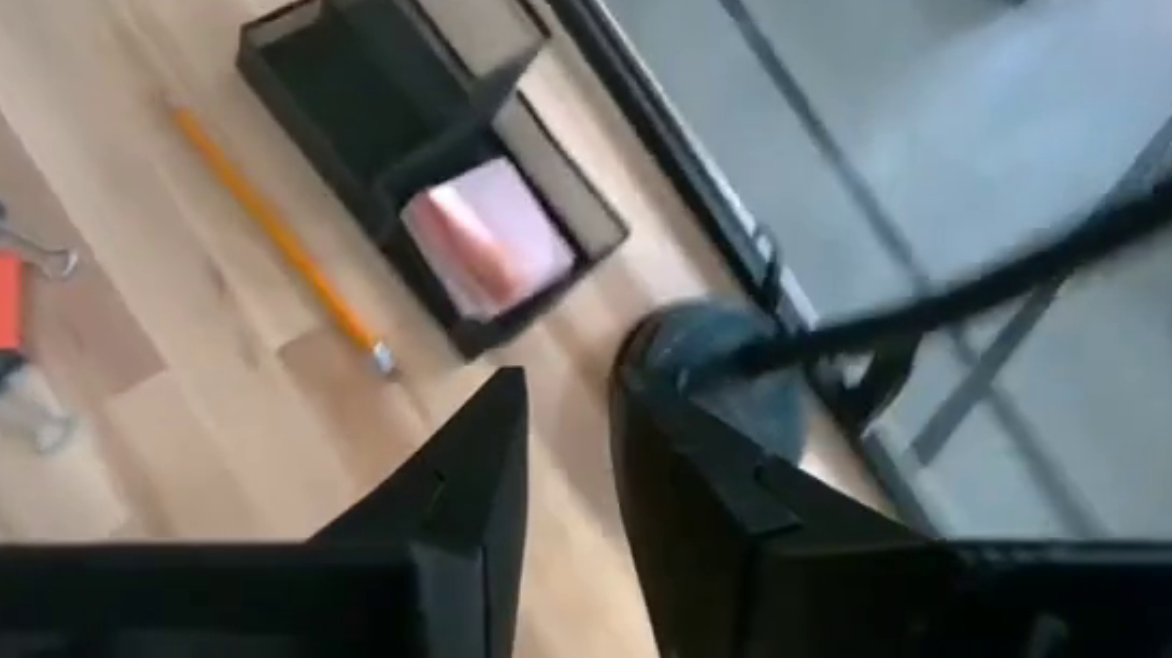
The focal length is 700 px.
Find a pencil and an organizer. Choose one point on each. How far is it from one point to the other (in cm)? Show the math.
Pencil: at (237, 186), depth ~ 35.5 cm
Organizer: at (381, 65), depth ~ 36.8 cm
Offset across the image ~ 9.6 cm
Depth offset = 36.8 - 35.5 = 1.3 cm
Total distance = sqrt(offset across the image**2 + depth offset**2) = sqrt(9.6**2 + 1.3**2) = 9.7 cm
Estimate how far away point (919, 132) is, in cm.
214.0
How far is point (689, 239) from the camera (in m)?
0.471
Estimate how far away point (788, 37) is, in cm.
199.0
